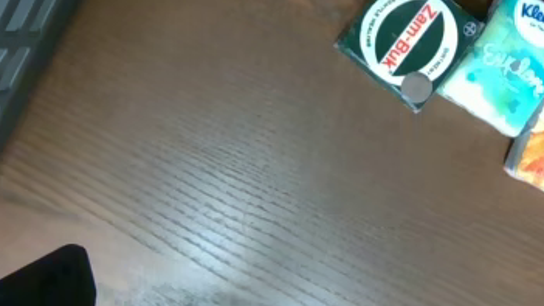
Is the teal tissue pack on the left or right of the gripper as seen in the photo? Use a full sentence.
Relative to the end effector, the teal tissue pack falls on the right.
what's the forward distance to the teal tissue pack from the fingertips along the gripper's axis
[meters] A rough figure will do. Use a full sentence.
The axial distance from the jaws to the teal tissue pack is 0.18 m.
For alignment with the dark green box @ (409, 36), would you move the gripper left or right? Use a full sentence.
For alignment with the dark green box, the direction of travel is right.
how far do the fingers have to go forward to get to the dark green box
[meters] A rough figure will do. Use a full sentence.
The approach depth from the fingertips to the dark green box is about 0.20 m.
